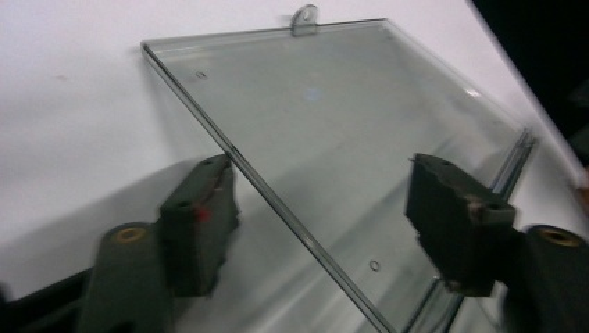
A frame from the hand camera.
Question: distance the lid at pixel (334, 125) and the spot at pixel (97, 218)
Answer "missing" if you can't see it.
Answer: Between the lid at pixel (334, 125) and the spot at pixel (97, 218), the distance is 107mm.

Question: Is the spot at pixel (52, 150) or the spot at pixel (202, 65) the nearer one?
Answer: Of the spot at pixel (52, 150) and the spot at pixel (202, 65), the one in front from the camera's view is the spot at pixel (52, 150).

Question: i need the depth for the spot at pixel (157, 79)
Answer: Relative to the camera, the spot at pixel (157, 79) sits at a depth of 108mm.

